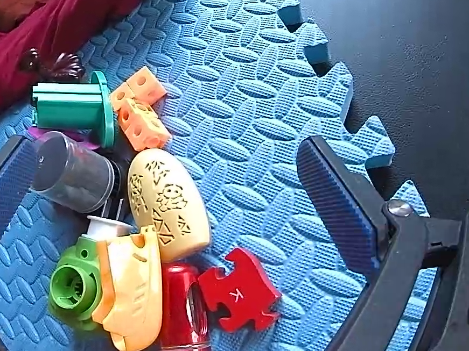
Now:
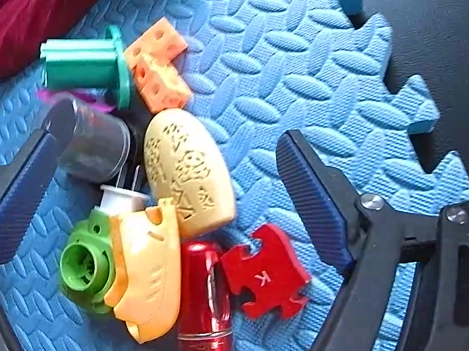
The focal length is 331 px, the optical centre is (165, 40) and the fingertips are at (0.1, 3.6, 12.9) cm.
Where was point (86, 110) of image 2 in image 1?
[75, 147]
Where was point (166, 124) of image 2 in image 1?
[147, 162]
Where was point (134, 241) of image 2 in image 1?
[120, 263]
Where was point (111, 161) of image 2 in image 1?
[96, 194]
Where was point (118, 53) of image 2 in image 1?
[103, 97]
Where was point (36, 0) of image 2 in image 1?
[25, 41]
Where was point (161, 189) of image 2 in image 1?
[143, 218]
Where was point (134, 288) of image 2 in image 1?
[121, 304]
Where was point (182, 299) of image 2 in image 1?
[164, 315]
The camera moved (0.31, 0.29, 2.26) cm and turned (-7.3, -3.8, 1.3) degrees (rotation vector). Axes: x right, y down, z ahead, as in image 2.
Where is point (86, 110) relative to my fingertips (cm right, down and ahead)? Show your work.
In image 1: (75, 147)
Lens distortion: too large to triangulate
Estimated depth ≈ 17.3 cm
Right of the camera ≈ -4.3 cm
Down from the camera ≈ 3.8 cm
From the fingertips = (right, down, depth) − fingertips = (-4.3, 3.8, 17.3) − (0.1, 3.6, 12.9) = (-4.4, 0.2, 4.4) cm
Would the fingertips close on that exact spot? no
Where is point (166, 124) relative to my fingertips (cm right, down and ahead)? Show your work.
In image 1: (147, 162)
Lens distortion: small
Corrected for the turn = (147, 162) rotated by (7.3, 3.8, -1.3) degrees = (171, 116)
Shift in y = 116 − 124 = -8 px, too small to triangulate
Estimated depth ≈ 17.4 cm
Right of the camera = (x − centre x) × depth ÷ focal length = (166 − 165) × 17.4 ÷ 331 = 0.1 cm
Down from the camera = (y − centre y) × depth ÷ focal length = (124 − 40) × 17.4 ÷ 331 = 4.4 cm
From the fingertips = (right, down, depth) − fingertips = (0.1, 4.4, 17.4) − (0.1, 3.6, 12.9) = (0.0, 0.8, 4.5) cm
Would the fingertips close on that exact spot? no
